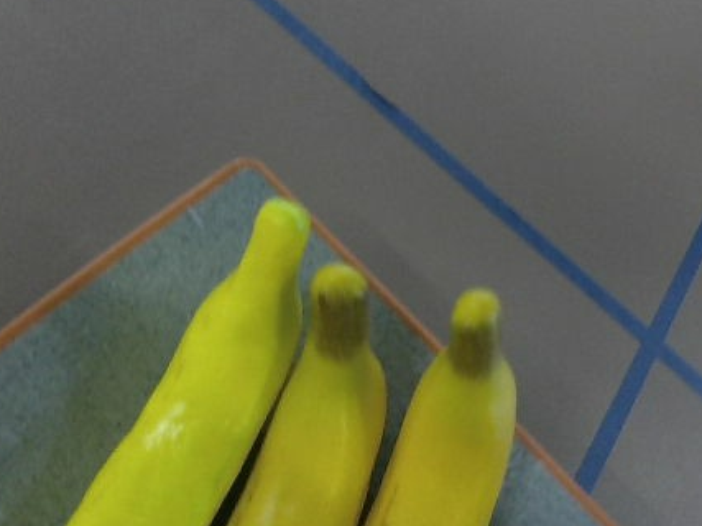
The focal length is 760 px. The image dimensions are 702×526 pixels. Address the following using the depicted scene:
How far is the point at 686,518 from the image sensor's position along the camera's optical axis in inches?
13.60

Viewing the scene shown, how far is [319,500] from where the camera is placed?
21.7 centimetres

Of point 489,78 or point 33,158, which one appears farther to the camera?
point 489,78

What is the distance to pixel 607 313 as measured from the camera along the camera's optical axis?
37.4 centimetres

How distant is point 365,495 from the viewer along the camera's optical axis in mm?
232

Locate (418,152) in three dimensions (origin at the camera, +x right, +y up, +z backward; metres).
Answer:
(0.033, 0.054, -0.370)

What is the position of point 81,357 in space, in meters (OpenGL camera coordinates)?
(-0.082, -0.029, -0.233)

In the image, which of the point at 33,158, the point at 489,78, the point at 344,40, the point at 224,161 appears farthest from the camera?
the point at 489,78

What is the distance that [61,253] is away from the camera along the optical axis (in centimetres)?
29.4

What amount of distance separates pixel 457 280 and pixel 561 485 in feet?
0.37

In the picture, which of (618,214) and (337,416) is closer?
(337,416)

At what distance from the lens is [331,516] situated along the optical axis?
0.712 ft

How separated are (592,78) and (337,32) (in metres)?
0.15

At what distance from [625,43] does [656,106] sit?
4.4 centimetres

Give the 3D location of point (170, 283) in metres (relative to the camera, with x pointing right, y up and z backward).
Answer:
(-0.058, -0.007, -0.248)

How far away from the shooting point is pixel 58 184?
30.3 cm

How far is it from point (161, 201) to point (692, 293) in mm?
274

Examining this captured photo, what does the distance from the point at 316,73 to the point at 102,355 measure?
0.19 meters

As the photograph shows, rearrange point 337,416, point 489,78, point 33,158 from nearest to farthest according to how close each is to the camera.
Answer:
point 337,416
point 33,158
point 489,78

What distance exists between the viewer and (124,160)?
317 mm

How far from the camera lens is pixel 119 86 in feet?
1.08

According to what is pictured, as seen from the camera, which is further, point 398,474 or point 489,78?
point 489,78

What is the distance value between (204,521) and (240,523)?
0.40 inches
